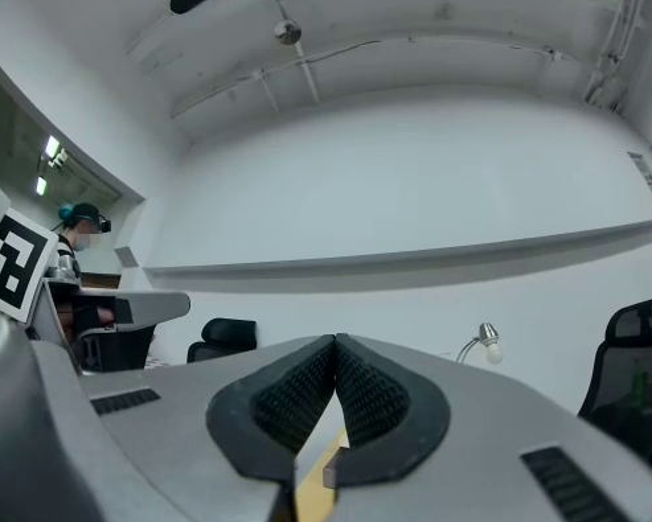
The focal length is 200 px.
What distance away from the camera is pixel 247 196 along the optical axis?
1.385 meters

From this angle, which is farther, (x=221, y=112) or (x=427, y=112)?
(x=221, y=112)

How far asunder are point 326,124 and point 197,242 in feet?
4.629

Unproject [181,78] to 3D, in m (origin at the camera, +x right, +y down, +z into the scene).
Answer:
(-1.655, -1.963, 1.405)

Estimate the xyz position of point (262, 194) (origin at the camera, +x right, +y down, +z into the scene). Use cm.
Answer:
(-45.9, -46.6, 134.6)

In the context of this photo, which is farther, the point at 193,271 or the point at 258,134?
the point at 258,134

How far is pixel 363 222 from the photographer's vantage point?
1.058 m

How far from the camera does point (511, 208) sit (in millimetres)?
835

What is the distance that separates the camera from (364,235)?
1.029 meters

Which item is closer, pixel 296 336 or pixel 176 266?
pixel 296 336

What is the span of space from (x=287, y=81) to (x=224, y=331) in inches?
84.46

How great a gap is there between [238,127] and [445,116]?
6.904 feet

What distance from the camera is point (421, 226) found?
960 mm

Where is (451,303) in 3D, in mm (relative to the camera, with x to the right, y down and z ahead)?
(656, 237, 944)

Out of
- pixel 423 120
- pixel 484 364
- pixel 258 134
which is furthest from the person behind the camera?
pixel 258 134

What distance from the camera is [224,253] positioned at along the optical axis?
1.258 metres

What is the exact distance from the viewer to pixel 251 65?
1367 millimetres

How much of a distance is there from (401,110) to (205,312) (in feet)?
7.206

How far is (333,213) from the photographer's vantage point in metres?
1.128

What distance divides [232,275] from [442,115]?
202.2 cm

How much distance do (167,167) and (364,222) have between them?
7.680 ft

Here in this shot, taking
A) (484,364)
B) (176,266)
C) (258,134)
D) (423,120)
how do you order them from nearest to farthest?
(484,364), (423,120), (176,266), (258,134)

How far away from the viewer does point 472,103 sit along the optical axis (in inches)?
45.01
